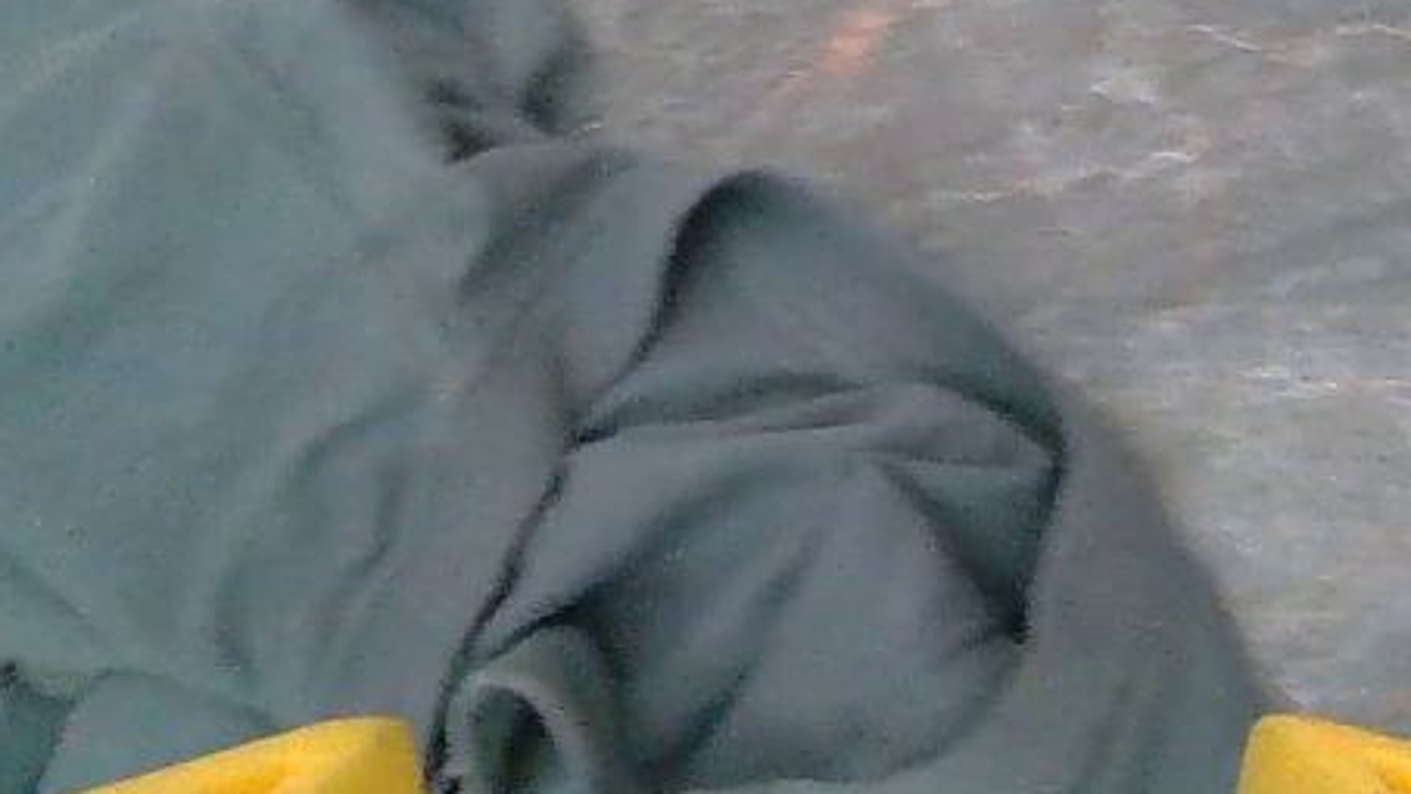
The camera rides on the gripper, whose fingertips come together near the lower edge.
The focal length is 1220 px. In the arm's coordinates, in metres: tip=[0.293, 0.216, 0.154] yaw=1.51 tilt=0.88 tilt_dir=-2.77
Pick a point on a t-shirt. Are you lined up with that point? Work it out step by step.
T-shirt: pixel (752, 608)
Spot straight below the gripper: (1152, 746)
Gap right in the picture ≈ -0.066 m
Gap up in the picture ≈ 0.023 m
Picture right, in the arm's axes = (cos(yaw), sin(yaw)) = (cos(1.51), sin(1.51)) = (0.061, 0.998)
Picture up, in the arm's axes = (-sin(yaw), cos(yaw)) = (-0.998, 0.061)
Move = gap right * picture right + gap up * picture up = -0.066 * (0.061, 0.998) + 0.023 * (-0.998, 0.061) = (-0.027, -0.064) m
New position = tip + move = (0.293, 0.216) + (-0.027, -0.064) = (0.266, 0.152) m
Distance to move = sqrt((-0.027)^2 + (-0.064)^2) = 0.069 m
Lined up (within 0.02 m)? 0.069 >= 0.02, so no
